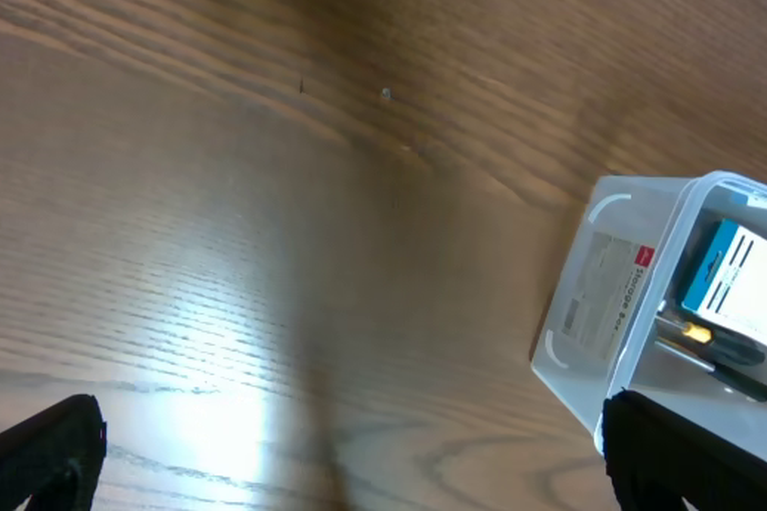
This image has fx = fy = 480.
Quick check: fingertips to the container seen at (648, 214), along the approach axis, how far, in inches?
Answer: 8.2
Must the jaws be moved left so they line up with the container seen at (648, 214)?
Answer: No
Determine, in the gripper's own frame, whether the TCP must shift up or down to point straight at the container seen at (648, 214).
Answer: down
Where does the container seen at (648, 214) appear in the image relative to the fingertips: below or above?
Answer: Above
